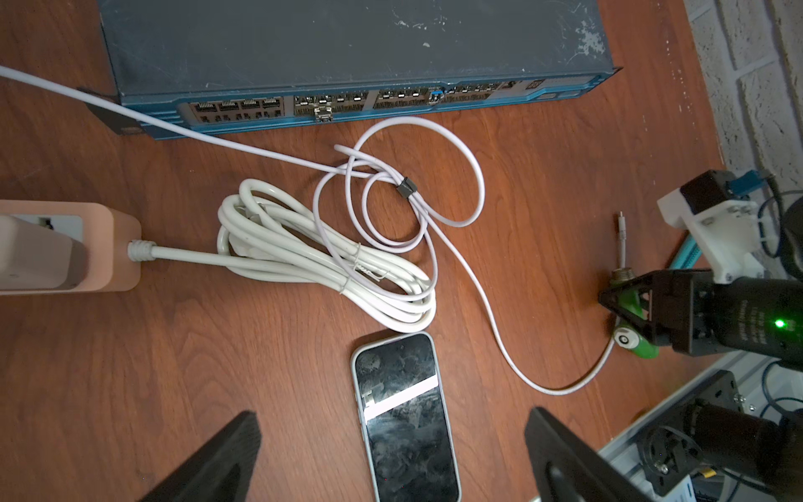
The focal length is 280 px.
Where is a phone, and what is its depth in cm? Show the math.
Position in the image: (394, 364)
Endpoints: (362, 430), (447, 415)
Span in the image = √((447 − 362)² + (430 − 415)²) = 86 px
Physical span ≈ 7.6 cm
Distance from the camera = focal length × physical span / span in the image = 280 × 7.6 / 86 = 24.7 cm
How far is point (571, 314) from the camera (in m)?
0.315
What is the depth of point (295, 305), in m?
0.226
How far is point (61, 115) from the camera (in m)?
0.190
